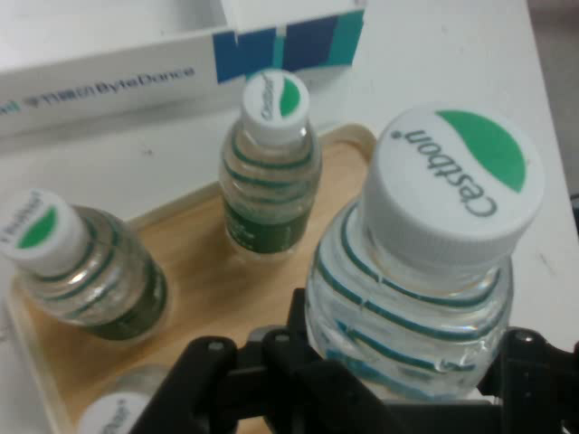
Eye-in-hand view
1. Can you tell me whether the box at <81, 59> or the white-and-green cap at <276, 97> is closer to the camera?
The white-and-green cap is closer.
